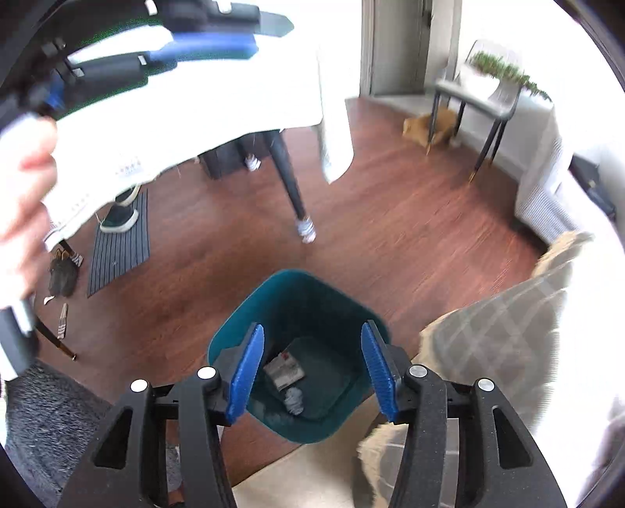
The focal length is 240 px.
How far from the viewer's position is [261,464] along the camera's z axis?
41.2 cm

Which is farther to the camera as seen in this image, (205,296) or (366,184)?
(366,184)

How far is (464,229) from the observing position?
2.622ft

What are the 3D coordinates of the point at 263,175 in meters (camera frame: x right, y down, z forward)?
(-0.220, -0.401, 1.026)

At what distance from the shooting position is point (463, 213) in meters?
0.848

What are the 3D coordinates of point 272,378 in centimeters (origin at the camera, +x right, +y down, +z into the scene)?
(-9.3, 27.1, 51.8)

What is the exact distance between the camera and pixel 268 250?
77.3cm

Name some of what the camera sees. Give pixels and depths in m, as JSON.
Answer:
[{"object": "crumpled grey wad", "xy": [293, 400], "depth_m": 0.478}, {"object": "flat printed wrapper", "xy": [284, 369], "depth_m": 0.537}, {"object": "teal trash bin", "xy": [300, 296], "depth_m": 0.445}, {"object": "striped mat", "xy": [116, 242], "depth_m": 0.846}]

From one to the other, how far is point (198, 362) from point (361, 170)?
0.987 m

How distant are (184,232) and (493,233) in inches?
49.63

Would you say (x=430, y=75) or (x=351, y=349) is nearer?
(x=351, y=349)

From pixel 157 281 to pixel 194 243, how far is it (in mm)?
200

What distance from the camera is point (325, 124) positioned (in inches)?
15.96

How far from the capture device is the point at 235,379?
76 mm

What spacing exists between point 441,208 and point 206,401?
1022 millimetres

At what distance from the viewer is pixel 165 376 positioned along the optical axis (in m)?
0.536

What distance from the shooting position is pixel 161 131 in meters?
0.272

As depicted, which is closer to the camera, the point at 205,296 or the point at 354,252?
the point at 205,296
